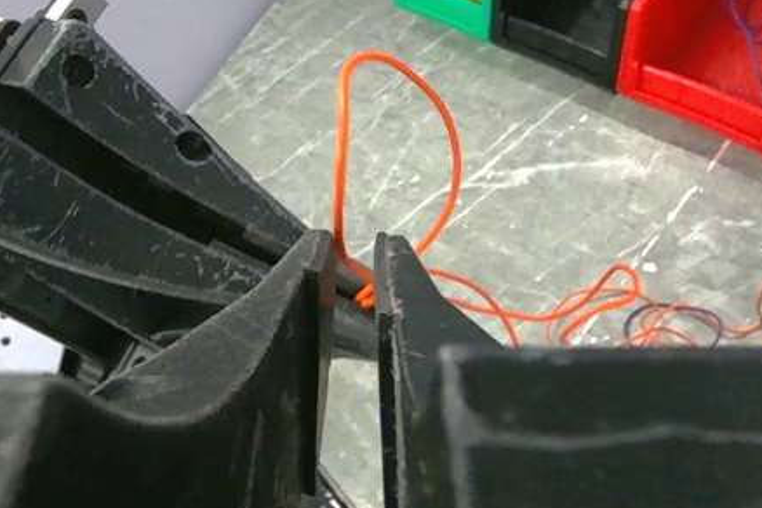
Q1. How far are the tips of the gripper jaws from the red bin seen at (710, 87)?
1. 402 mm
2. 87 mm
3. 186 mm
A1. 1

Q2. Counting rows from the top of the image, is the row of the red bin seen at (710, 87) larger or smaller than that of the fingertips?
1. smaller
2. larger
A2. 1

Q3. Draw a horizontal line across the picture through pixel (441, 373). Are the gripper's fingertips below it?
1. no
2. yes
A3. 1

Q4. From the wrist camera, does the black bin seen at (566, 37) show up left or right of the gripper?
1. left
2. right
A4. 2

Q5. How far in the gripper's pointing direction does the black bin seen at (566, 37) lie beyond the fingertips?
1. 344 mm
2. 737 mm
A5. 1

